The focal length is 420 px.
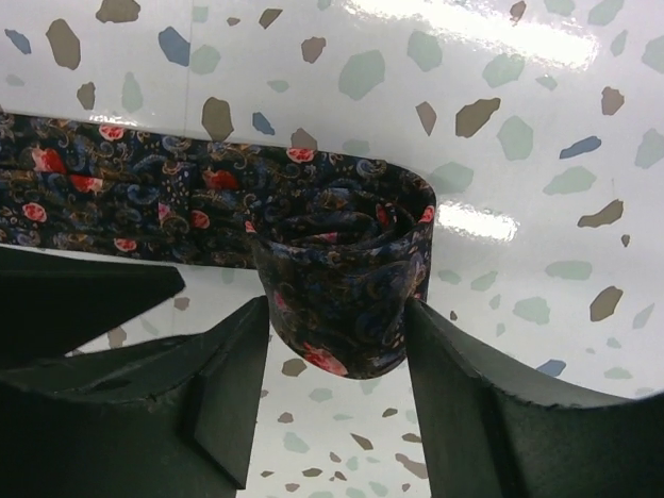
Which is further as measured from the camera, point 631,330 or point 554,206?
point 631,330

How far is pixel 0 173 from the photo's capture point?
20.2 centimetres

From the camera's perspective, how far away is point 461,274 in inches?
8.01

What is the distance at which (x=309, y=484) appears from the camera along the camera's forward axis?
0.936ft

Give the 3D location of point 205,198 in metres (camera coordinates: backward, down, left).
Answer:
(-0.189, -0.023, 0.056)

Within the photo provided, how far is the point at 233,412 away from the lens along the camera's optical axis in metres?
0.10

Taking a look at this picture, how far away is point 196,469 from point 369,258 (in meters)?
0.08

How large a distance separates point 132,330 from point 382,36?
8.11 inches

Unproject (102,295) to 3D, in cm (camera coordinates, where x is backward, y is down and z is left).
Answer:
(-15.9, 1.8, 8.7)

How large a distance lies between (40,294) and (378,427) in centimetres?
19.4

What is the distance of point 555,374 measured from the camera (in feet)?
0.73

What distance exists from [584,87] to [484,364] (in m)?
0.14

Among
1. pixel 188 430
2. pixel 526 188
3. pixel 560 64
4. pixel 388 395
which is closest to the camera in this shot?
pixel 188 430

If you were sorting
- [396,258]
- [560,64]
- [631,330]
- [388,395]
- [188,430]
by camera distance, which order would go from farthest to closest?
[388,395], [631,330], [560,64], [396,258], [188,430]

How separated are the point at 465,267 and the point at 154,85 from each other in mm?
164

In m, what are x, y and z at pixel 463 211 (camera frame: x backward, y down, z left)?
(-0.190, -0.017, -0.060)

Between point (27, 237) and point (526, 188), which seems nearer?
point (526, 188)

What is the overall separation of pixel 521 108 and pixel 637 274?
99 mm

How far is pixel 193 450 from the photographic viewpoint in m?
0.07

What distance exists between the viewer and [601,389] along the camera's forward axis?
0.22 m

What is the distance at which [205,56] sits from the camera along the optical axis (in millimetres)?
176

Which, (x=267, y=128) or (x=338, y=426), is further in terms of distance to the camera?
(x=338, y=426)

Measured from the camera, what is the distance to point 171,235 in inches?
7.71
